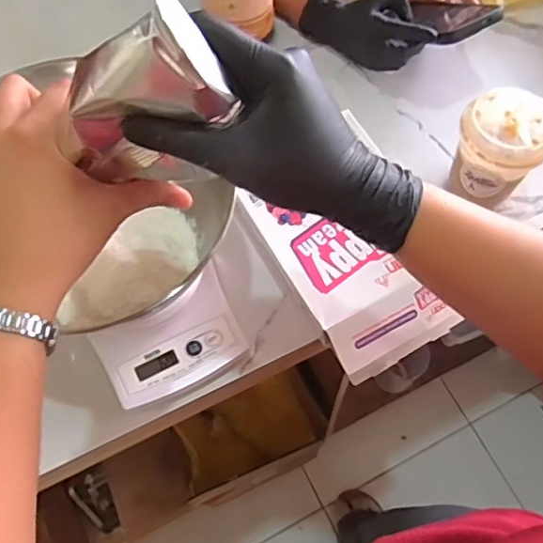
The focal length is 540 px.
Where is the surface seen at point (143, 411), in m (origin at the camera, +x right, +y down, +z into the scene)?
(-0.111, 0.125, 0.490)

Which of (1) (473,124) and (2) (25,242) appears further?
(1) (473,124)

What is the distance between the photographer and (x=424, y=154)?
0.63 metres

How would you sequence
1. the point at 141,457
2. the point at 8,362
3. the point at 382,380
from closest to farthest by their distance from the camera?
1. the point at 8,362
2. the point at 141,457
3. the point at 382,380

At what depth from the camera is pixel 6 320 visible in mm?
262

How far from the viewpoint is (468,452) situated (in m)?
1.22

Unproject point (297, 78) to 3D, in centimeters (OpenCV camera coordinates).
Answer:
(1.4, -9.2, 26.5)

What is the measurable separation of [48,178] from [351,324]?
0.27 meters

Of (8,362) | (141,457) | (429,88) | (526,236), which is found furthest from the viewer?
(141,457)

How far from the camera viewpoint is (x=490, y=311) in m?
0.31

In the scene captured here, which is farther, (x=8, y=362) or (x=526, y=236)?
(x=526, y=236)

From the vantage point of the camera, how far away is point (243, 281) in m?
0.55

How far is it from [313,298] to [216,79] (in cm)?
25.4

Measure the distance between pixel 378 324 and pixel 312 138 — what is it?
9.61 inches

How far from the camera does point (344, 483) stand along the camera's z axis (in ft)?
3.96

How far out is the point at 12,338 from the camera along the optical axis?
26.0cm

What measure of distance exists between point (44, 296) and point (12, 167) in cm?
6.3

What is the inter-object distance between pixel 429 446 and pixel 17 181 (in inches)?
46.32

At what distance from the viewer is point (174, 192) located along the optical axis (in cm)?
35.0

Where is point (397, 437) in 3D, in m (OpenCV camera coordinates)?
(0.301, 0.391, 1.248)

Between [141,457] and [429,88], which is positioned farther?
[141,457]

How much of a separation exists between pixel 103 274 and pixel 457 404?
3.393 ft

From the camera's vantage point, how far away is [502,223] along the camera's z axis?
0.29 metres
